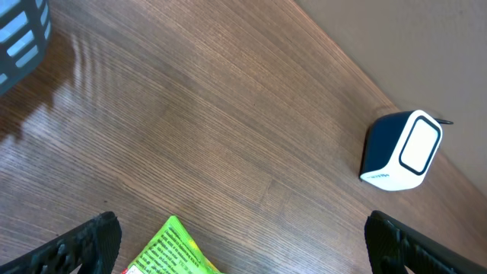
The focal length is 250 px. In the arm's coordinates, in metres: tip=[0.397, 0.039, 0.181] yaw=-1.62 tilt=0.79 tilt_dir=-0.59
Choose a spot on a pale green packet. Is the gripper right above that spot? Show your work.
Pale green packet: pixel (171, 255)
Going straight down, the gripper lands at: (159, 200)
Error right in the image ≈ 0.008 m
Error up in the image ≈ -0.049 m
Image right, in the arm's axes = (cos(yaw), sin(yaw)) = (cos(-1.62), sin(-1.62)) = (-0.049, -0.999)
Image up, in the arm's axes = (-sin(yaw), cos(yaw)) = (0.999, -0.049)
Move = error right × image right + error up × image up = 0.008 × (-0.049, -0.999) + (-0.049) × (0.999, -0.049) = (-0.049, -0.006) m
Target = tip + move = (0.397, 0.039) + (-0.049, -0.006) = (0.348, 0.033) m
Distance to move = √((-0.049)² + (-0.006)²) = 0.049 m
Lined up (within 0.02 m)? 0.049 ≥ 0.02, so no
